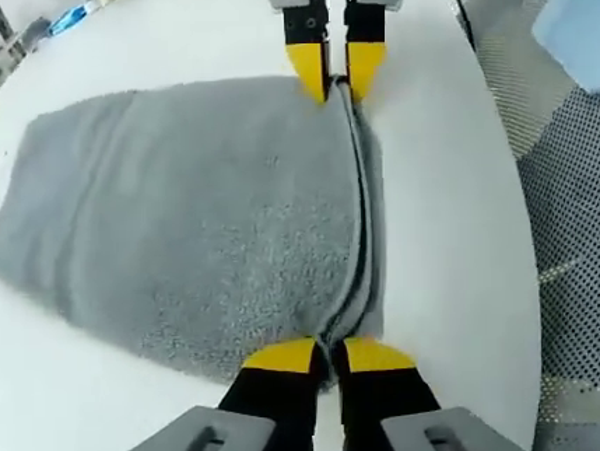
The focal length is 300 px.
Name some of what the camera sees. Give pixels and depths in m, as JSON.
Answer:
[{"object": "round white tabletop", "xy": [441, 200], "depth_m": 0.147}, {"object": "thick grey terry towel", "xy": [196, 229], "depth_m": 0.147}]

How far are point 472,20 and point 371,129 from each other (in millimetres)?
197

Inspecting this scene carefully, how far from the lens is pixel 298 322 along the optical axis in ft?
0.41

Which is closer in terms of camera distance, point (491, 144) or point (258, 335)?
point (258, 335)

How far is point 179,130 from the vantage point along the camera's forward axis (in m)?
0.18

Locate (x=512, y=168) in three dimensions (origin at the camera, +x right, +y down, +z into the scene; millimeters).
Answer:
(131, -34, 148)

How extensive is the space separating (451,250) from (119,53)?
438 millimetres

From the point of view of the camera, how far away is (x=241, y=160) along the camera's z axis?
0.535 feet

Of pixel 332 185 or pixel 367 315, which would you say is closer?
pixel 367 315

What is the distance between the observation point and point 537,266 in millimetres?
129

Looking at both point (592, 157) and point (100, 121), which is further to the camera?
point (100, 121)

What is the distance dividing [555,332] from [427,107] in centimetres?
16.6

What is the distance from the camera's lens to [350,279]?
0.13 meters

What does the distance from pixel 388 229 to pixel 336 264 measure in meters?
0.03

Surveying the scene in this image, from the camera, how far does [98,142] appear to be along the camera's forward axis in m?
0.19

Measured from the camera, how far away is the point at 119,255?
14.6 centimetres

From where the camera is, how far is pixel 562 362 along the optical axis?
99 millimetres

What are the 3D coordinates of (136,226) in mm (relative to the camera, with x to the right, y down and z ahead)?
(-94, 2, 151)
